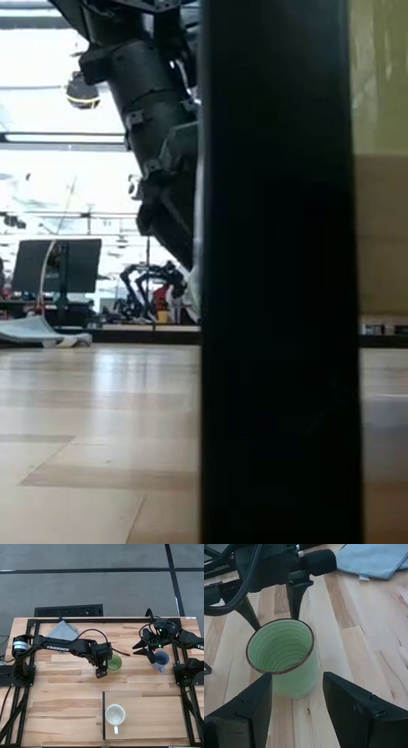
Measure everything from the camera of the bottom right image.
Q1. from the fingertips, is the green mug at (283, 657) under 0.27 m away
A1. yep

